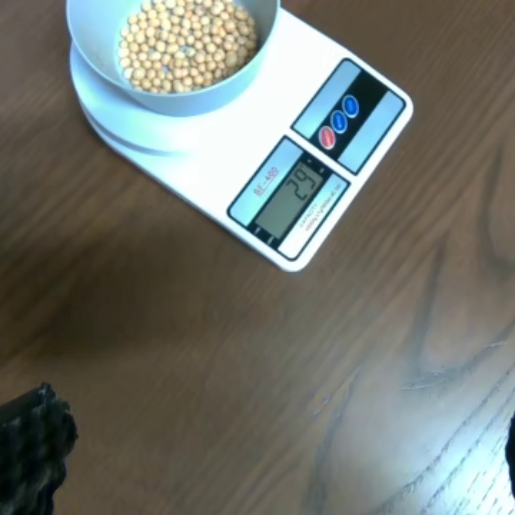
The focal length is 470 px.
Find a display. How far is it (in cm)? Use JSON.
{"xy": [292, 198], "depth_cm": 30.6}
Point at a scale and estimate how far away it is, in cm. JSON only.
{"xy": [269, 159], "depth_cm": 30.7}
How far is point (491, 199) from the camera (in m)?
0.329
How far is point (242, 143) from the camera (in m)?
0.306
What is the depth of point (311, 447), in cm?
29.1
